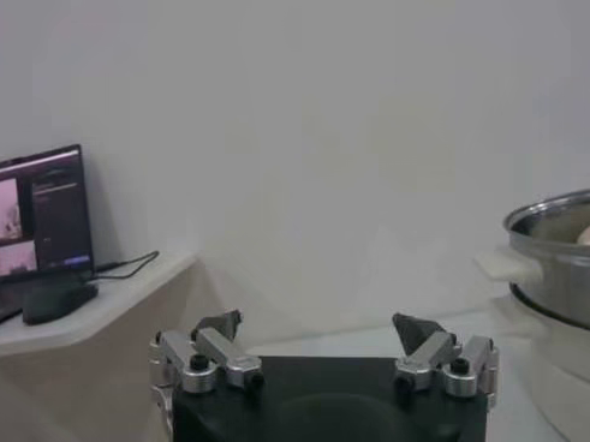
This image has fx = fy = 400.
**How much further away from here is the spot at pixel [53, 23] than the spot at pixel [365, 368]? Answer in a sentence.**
The spot at pixel [53, 23] is farther from the camera than the spot at pixel [365, 368] by 584 mm.

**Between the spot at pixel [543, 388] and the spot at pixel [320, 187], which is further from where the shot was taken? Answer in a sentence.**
Between the spot at pixel [320, 187] and the spot at pixel [543, 388], the object deeper in the scene is the spot at pixel [320, 187].

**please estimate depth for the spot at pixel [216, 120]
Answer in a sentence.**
The distance between the lens and the spot at pixel [216, 120] is 730 mm.

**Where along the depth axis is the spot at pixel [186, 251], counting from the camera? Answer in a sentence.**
The spot at pixel [186, 251] is at a depth of 779 mm.

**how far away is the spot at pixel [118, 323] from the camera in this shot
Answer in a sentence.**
From where the picture was taken, the spot at pixel [118, 323] is about 825 mm away.

